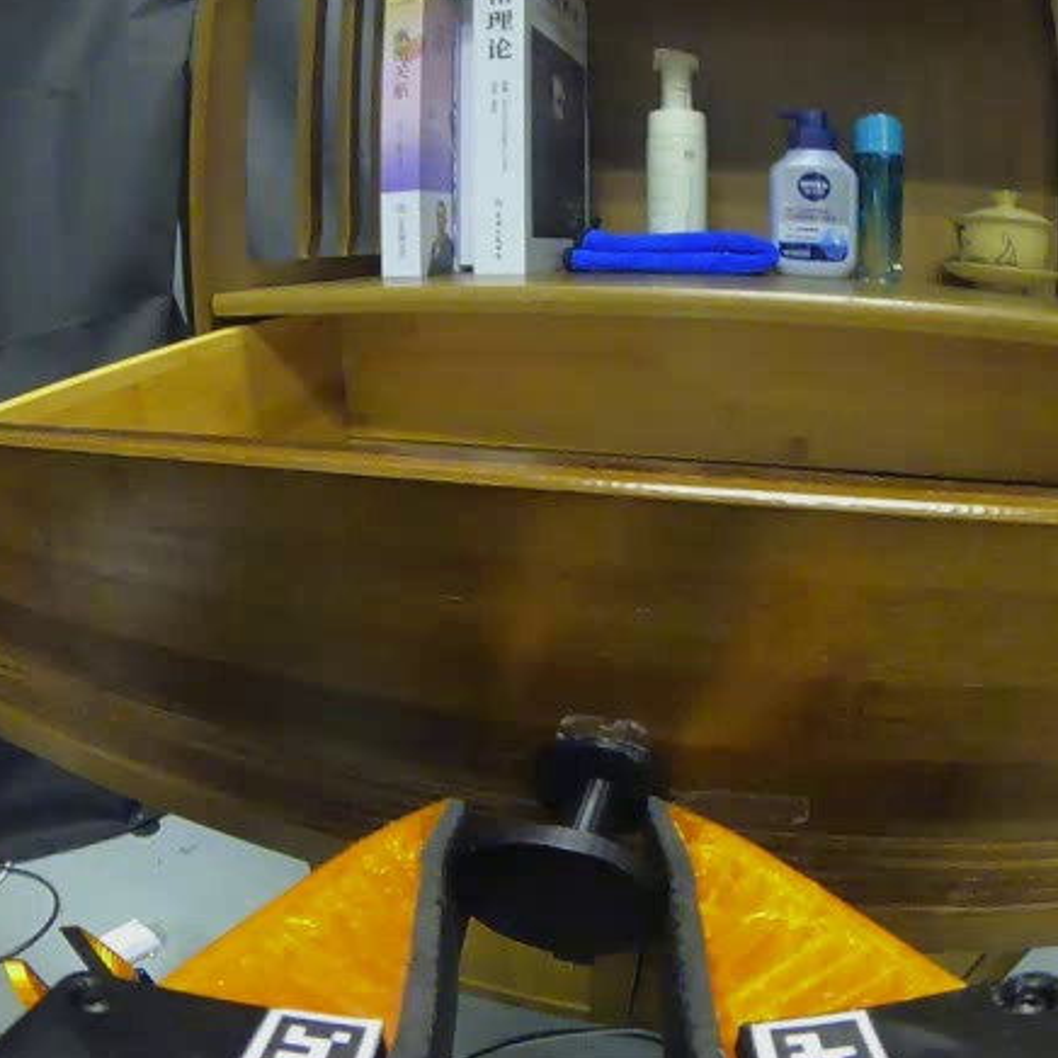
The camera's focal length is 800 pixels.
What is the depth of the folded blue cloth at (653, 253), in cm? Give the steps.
True span ≈ 13.7 cm
Edges: (571, 252), (780, 255)
Span in pixels = sqrt((780 - 571)^2 + (255 - 252)^2) = 209 px
Depth = focal length * true span / span in pixels = 800 * 13.7 / 209 = 52.4 cm
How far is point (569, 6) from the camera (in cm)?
49.5
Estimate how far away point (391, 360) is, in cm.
48.2
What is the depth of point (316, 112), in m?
0.44
